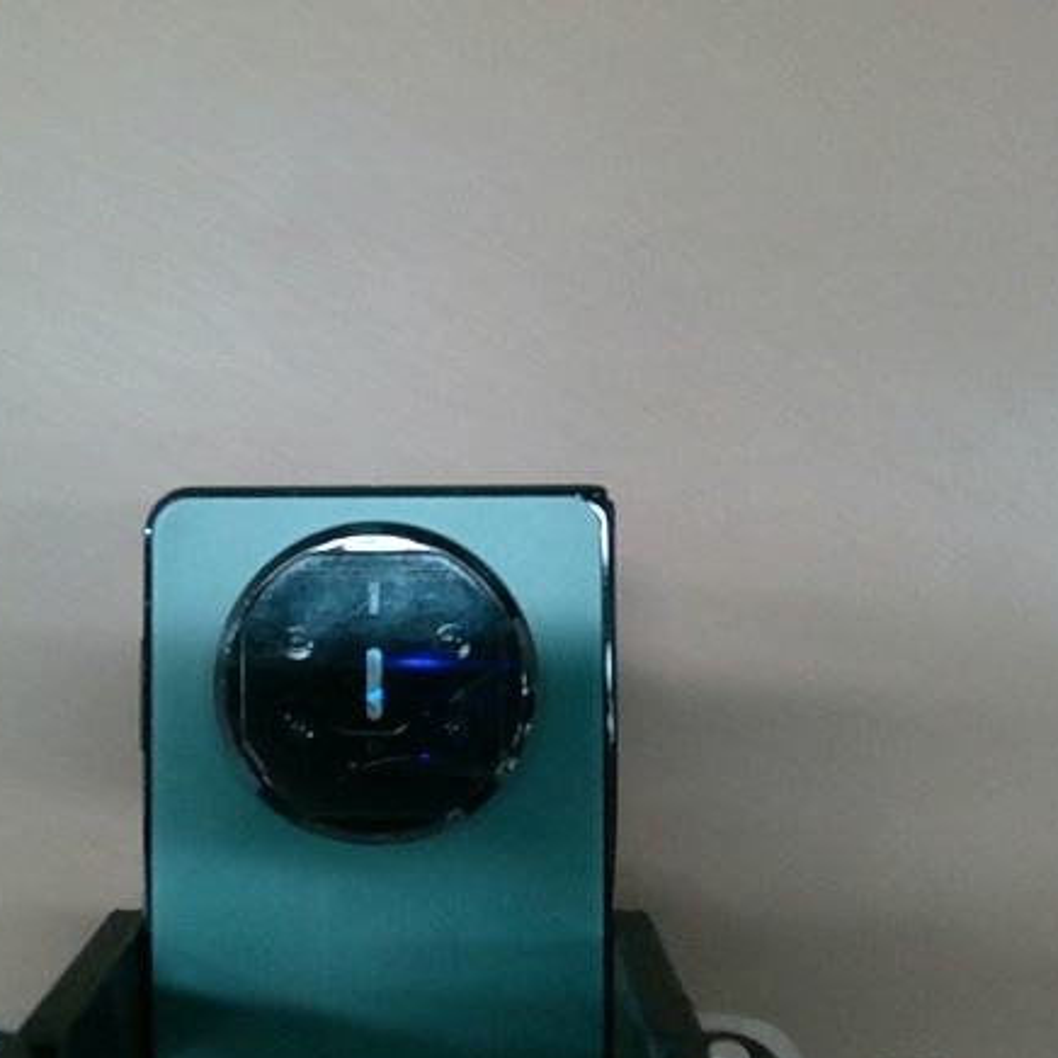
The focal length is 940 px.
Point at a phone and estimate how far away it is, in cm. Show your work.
Position in the image: (377, 666)
Endpoints: (146, 826), (612, 826)
Size in the image = 612 - 146 = 466 px
Real size ≈ 6.6 cm
Distance from the camera = focal length × real size / size in the image = 940 × 6.6 / 466 = 13.3 cm
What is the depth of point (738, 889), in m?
0.21
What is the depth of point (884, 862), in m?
0.21
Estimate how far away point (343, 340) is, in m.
0.19
